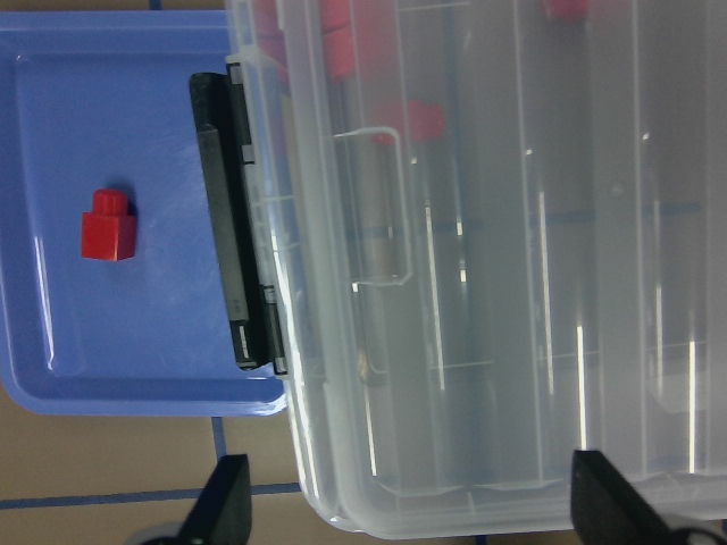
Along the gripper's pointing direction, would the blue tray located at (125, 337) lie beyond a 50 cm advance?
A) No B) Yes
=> A)
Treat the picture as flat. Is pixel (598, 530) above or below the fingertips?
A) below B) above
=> A)
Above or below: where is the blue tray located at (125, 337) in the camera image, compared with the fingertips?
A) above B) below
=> A)
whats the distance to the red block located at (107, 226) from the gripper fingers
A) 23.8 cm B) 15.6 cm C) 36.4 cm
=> C)
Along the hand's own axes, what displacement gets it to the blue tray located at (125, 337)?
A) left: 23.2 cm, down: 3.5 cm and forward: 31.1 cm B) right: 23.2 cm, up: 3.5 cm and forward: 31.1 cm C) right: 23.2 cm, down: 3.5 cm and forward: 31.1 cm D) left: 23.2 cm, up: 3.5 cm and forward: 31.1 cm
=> A)
